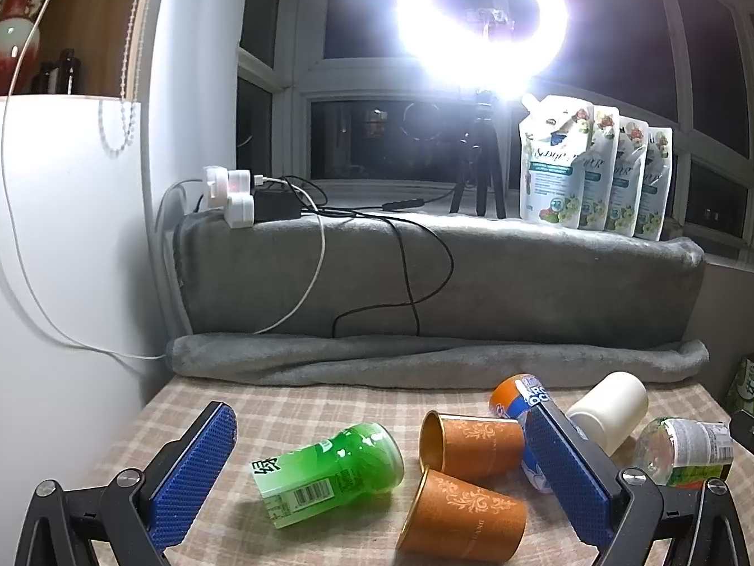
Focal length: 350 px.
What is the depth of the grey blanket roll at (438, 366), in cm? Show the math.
Real size: about 6.4 cm
Edge pixels: (438, 338), (438, 388)
Size in pixels = 388 - 338 = 50 px
Distance from the camera = focal length * real size / size in pixels = 350 * 6.4 / 50 = 44.8 cm
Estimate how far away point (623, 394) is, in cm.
29.1
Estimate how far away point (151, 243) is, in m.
0.422
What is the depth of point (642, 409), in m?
0.284
